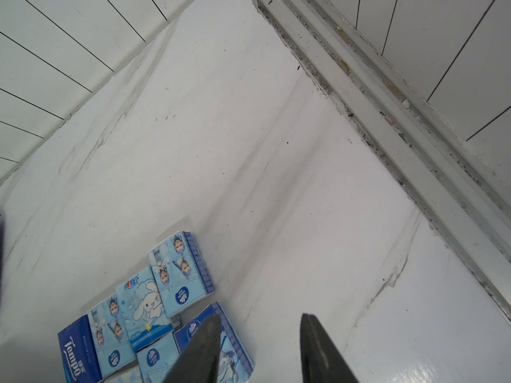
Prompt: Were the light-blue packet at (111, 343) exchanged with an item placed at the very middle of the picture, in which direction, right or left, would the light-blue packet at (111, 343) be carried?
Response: Right

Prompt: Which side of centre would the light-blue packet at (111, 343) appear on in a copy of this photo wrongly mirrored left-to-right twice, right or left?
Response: Left

